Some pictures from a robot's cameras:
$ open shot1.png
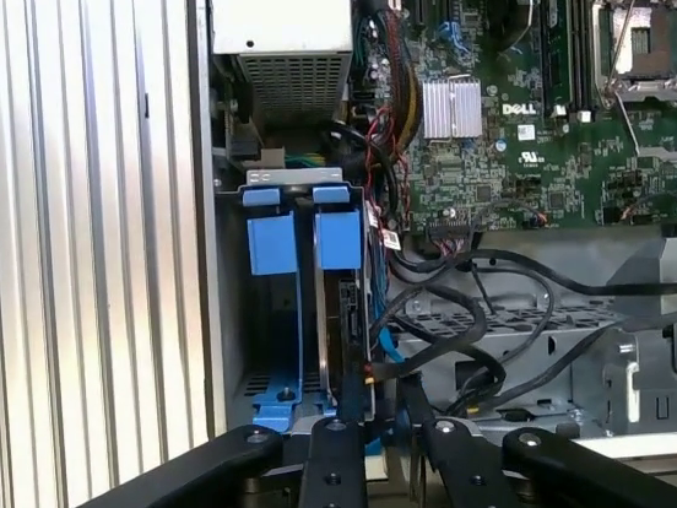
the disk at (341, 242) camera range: 0.226 metres
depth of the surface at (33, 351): 0.356 metres
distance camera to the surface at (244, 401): 0.246 metres
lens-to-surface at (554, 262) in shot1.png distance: 0.391 metres
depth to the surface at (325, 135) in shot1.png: 0.344 metres
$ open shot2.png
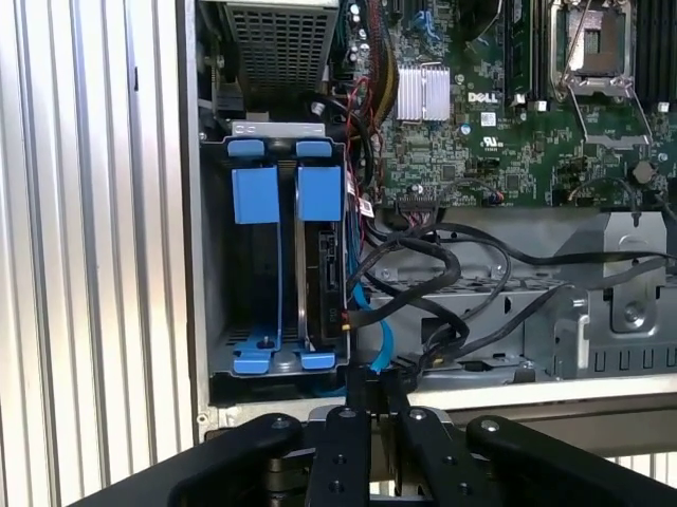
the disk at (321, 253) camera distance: 0.210 metres
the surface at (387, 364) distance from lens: 0.207 metres
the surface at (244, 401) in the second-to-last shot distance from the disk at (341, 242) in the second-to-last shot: 0.096 metres
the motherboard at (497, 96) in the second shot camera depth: 0.357 metres
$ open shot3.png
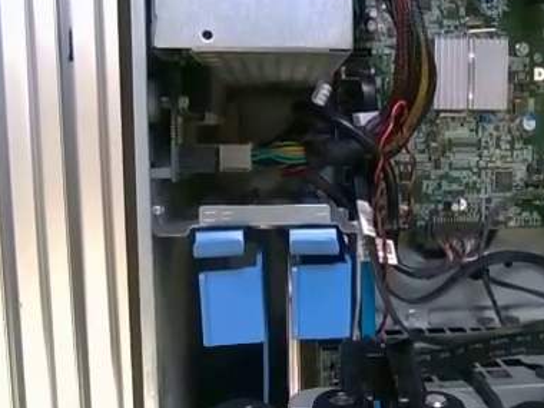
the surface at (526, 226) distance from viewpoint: 0.335 metres
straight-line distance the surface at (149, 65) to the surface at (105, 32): 0.175 metres
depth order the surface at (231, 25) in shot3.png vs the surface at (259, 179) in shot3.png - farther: The surface at (259, 179) in shot3.png
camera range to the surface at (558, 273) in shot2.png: 0.334 metres
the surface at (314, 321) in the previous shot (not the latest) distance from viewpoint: 0.212 metres
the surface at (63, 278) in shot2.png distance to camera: 0.325 metres
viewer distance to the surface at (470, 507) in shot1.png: 0.081 metres
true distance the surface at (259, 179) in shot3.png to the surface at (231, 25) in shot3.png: 0.104 metres
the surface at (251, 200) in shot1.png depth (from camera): 0.220 metres
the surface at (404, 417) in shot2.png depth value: 0.111 metres
